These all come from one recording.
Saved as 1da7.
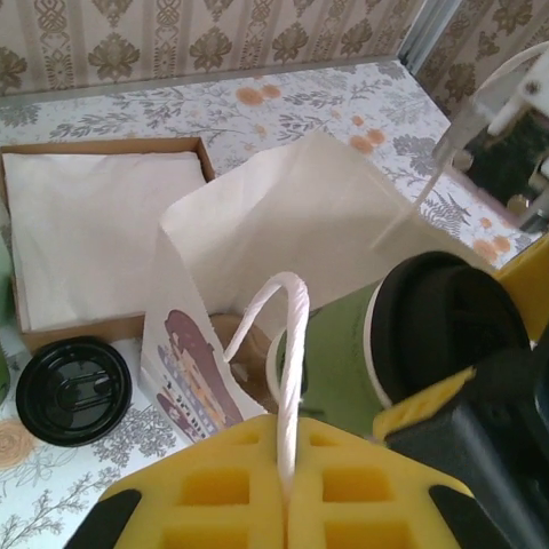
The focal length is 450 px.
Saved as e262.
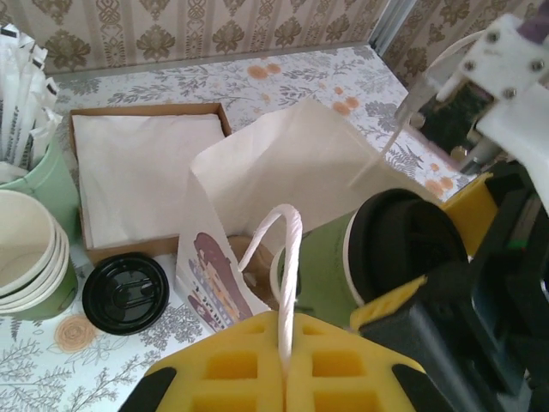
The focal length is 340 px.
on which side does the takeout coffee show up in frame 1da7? right
